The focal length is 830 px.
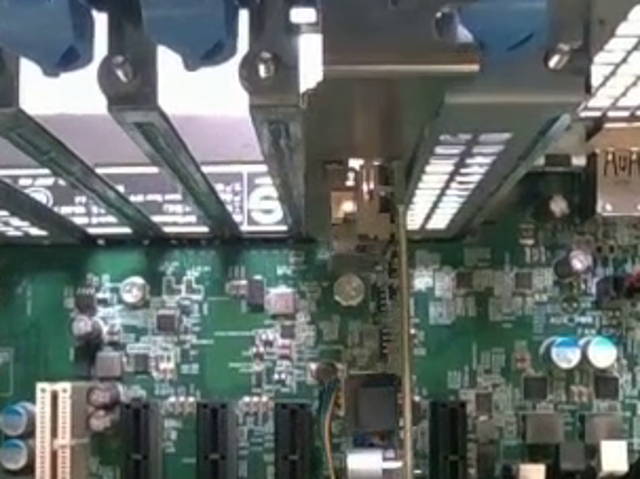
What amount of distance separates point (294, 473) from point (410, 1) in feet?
0.448

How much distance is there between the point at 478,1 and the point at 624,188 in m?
0.119

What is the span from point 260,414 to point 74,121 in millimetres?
113

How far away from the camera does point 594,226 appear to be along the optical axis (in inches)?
8.90

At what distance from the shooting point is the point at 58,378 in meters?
0.223

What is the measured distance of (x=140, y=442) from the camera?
0.701ft

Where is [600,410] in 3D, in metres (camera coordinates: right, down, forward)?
(0.075, 0.046, 0.219)

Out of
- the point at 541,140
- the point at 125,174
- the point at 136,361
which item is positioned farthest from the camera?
the point at 136,361

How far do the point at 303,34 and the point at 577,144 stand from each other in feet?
0.340

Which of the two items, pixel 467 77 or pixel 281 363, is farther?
pixel 281 363

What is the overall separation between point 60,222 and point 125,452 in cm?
6.2

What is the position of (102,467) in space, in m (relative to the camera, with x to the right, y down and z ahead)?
(-0.059, 0.062, 0.218)

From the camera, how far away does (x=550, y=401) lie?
0.220 meters

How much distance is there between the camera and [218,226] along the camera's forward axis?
214 millimetres

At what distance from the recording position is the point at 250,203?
23.1 cm

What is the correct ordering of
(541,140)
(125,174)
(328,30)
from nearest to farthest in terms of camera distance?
(328,30) < (541,140) < (125,174)

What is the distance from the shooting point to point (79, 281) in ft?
0.749

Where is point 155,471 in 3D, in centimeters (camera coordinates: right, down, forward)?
(-4.4, 6.2, 21.6)

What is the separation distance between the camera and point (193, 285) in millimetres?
227

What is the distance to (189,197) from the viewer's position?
183 millimetres

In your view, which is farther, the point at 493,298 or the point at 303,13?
the point at 493,298

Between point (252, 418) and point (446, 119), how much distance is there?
4.74 inches

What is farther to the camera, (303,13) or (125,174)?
(125,174)
